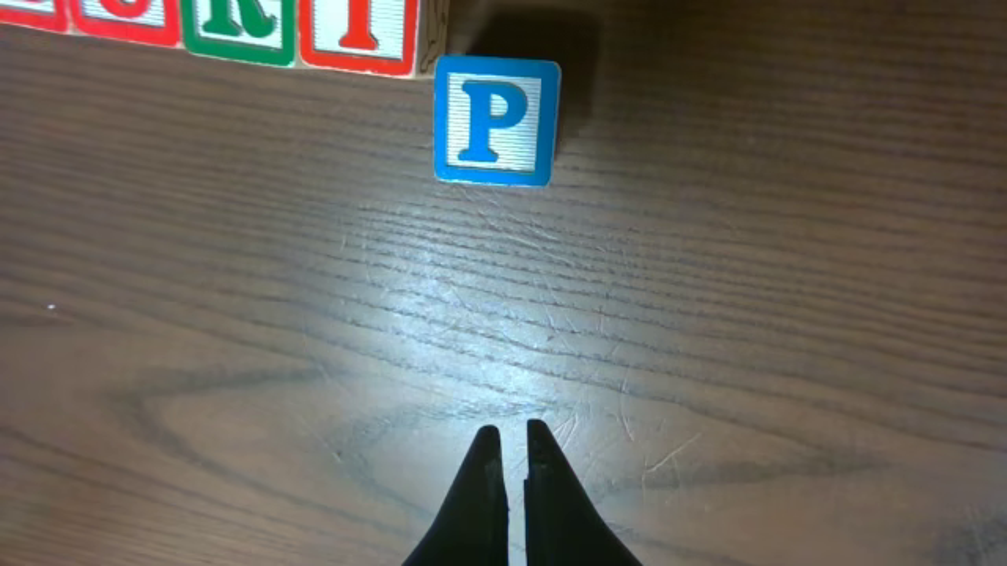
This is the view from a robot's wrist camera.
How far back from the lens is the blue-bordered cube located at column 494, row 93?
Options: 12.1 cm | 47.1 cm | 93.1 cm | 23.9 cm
12.1 cm
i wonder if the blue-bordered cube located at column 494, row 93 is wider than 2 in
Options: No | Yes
No
